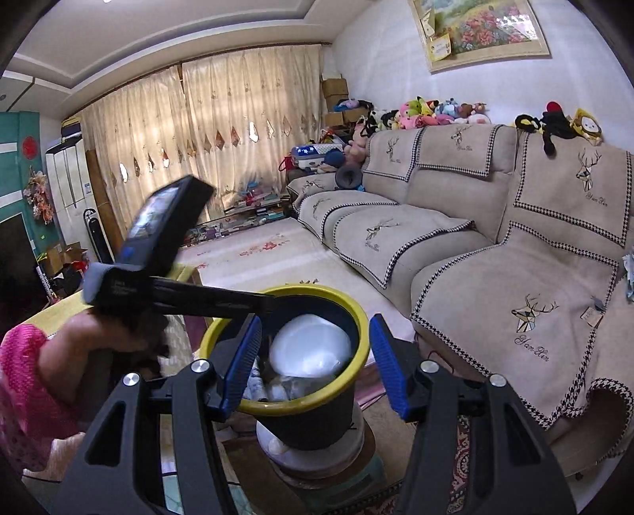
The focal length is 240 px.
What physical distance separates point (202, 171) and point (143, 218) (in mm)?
2811

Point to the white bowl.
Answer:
(309,349)

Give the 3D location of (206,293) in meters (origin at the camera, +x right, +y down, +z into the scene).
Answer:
(-0.075, 0.023, 0.156)

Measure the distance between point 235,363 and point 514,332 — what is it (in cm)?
65.7

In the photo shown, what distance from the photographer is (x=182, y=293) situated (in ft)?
0.466

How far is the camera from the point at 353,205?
1.562 metres

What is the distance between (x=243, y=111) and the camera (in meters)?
2.343

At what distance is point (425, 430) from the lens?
0.158 feet

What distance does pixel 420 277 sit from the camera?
796 mm

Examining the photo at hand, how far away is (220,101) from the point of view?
7.229 ft

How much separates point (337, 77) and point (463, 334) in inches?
120.03

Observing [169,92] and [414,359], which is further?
[169,92]

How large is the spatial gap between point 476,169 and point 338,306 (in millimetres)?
1145

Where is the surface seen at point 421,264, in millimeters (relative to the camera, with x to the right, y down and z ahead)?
(395, 17, 845)

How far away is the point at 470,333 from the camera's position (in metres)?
0.548

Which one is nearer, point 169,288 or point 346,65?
point 169,288

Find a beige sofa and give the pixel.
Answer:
(476, 245)

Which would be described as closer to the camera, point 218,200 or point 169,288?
point 169,288

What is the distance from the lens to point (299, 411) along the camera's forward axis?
0.694ft
